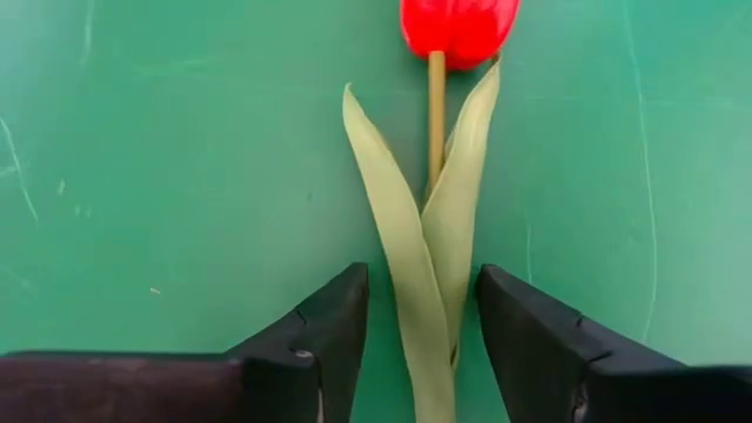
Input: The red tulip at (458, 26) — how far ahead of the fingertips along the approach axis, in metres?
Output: 0.012 metres
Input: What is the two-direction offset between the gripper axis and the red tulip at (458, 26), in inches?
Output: right 0.4 inches, then up 2.7 inches
